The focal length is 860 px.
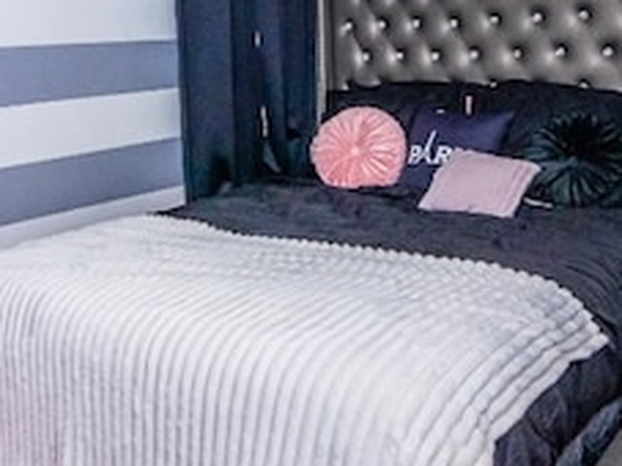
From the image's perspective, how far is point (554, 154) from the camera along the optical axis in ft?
9.02

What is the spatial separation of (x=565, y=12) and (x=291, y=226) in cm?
143

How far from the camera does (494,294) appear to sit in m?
1.80

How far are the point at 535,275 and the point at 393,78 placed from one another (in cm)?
178

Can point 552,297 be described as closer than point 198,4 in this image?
Yes

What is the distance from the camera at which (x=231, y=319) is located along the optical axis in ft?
5.33

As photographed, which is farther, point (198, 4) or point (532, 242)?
point (198, 4)

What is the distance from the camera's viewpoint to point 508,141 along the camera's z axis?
2.90 m

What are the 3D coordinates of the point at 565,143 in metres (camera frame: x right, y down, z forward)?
(0.79, -0.28, 2.77)

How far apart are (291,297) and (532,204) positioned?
122 centimetres

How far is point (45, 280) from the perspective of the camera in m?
1.89

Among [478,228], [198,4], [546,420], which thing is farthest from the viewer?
[198,4]

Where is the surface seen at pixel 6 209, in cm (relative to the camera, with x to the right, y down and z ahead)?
(-94, -7, 261)

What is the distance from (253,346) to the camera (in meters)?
1.53

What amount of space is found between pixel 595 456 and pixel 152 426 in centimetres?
99

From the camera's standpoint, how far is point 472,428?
1413 mm

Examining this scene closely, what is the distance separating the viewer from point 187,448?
158cm

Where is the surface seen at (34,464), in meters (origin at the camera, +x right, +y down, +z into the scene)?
(-0.61, 0.51, 1.88)

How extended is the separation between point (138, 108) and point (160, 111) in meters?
0.11

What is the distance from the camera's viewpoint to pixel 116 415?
5.53 ft

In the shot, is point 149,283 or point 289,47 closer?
point 149,283

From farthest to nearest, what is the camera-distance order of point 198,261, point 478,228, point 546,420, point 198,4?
1. point 198,4
2. point 478,228
3. point 198,261
4. point 546,420

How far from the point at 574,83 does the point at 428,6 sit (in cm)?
65
